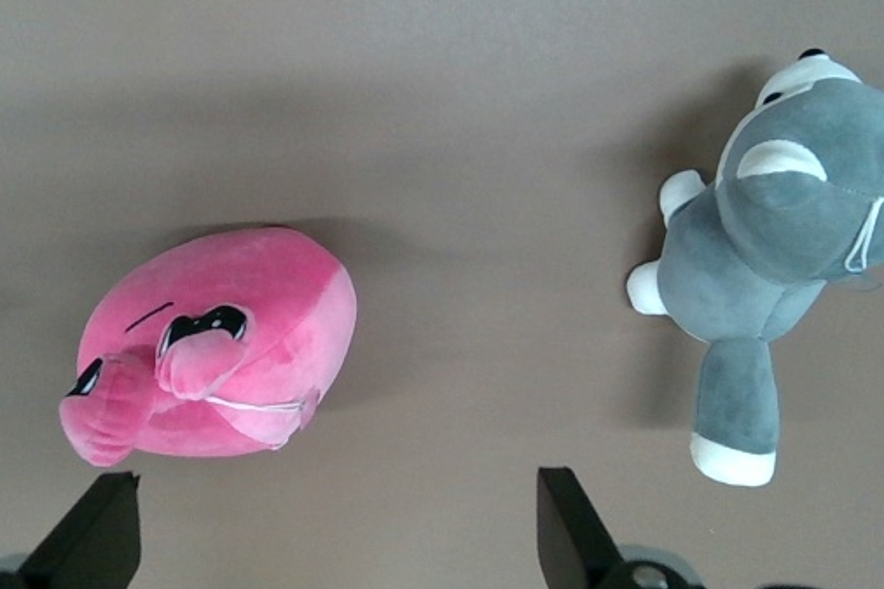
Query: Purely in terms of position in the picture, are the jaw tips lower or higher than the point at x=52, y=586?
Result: In the picture, the jaw tips appear higher than the point at x=52, y=586.
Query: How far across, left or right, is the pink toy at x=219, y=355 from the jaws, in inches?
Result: Should be 2.6 in left.
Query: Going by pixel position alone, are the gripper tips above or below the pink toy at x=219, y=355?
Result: The gripper tips appear below the pink toy at x=219, y=355 in the photo.
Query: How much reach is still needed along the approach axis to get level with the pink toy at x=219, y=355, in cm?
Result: Close to 16.3 cm.
